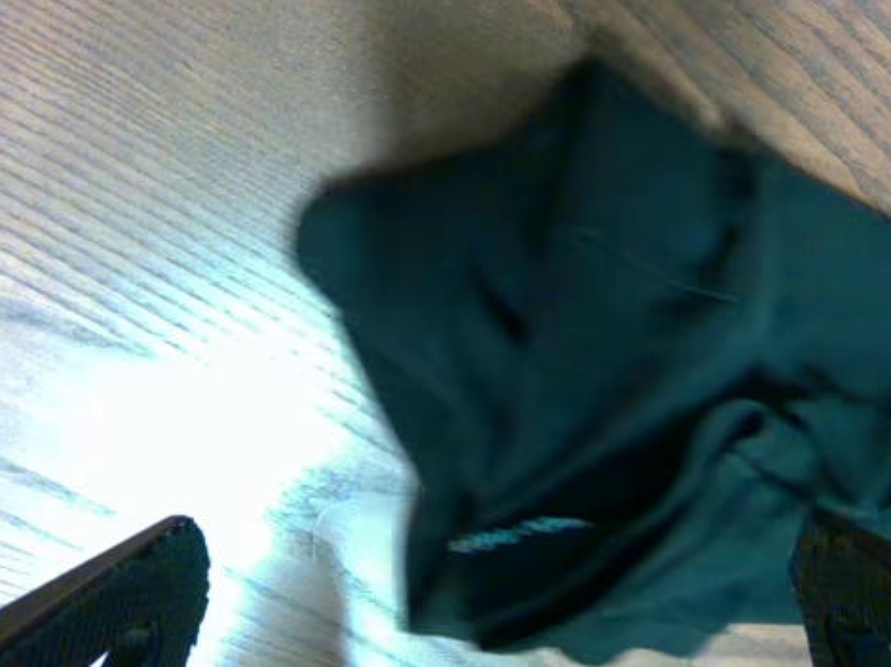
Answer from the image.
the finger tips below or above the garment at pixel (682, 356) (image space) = below
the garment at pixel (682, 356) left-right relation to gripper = right
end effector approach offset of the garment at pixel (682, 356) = 0.162 metres
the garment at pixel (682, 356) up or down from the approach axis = down
